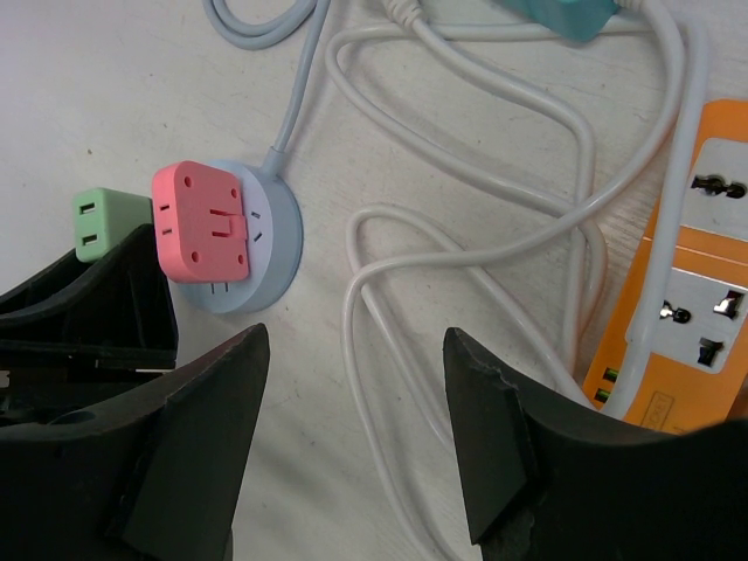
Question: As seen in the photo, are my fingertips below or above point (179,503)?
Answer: The fingertips appear above point (179,503) in the photo.

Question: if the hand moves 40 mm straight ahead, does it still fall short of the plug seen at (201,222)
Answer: yes

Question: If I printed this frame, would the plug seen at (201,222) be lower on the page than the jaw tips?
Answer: No.

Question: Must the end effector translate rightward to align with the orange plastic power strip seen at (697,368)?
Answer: yes

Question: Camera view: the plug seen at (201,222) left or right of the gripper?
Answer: Left, judging by the image.

